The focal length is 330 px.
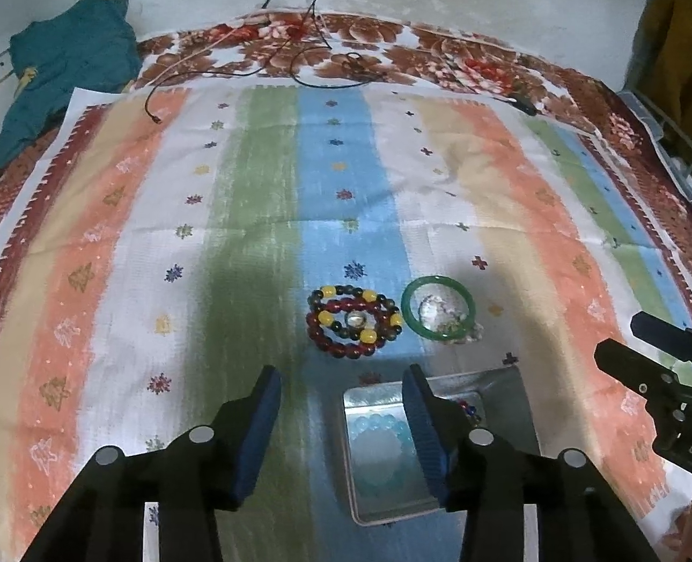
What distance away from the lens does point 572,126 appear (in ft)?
2.290

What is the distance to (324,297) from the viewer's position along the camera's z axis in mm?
318

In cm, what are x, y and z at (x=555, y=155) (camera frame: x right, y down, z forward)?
(44.6, -27.1, 56.5)

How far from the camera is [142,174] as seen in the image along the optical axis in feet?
1.293

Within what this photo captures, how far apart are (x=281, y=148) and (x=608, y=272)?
0.534 metres

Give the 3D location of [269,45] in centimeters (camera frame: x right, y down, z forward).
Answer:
(-18.9, -59.2, 65.7)

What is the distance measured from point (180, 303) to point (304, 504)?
0.703ft

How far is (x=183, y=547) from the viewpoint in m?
0.041

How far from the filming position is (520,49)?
2.569ft

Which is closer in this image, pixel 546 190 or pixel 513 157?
pixel 546 190

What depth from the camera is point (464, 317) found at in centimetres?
31.9

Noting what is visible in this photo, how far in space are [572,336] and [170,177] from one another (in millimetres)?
556

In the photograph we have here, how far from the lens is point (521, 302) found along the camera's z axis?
0.339 m

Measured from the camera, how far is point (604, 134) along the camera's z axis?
0.720m

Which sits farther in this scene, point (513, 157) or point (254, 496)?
point (513, 157)

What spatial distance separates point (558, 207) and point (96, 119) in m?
0.887

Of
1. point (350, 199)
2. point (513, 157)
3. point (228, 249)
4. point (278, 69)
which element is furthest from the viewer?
point (278, 69)

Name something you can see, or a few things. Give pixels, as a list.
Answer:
- pale blue bead bracelet (381, 455)
- metal tin (389, 517)
- green bangle (438, 308)
